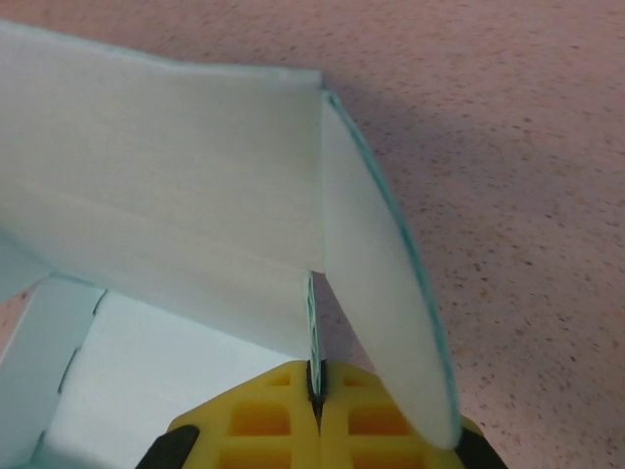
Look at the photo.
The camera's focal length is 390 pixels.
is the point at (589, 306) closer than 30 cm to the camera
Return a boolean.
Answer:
True
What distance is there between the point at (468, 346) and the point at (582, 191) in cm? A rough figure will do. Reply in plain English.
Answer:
Just about 12 cm.
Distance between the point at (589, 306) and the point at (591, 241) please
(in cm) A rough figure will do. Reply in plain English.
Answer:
Looks like 4 cm.
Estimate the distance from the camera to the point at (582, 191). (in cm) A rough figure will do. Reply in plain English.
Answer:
23 cm.
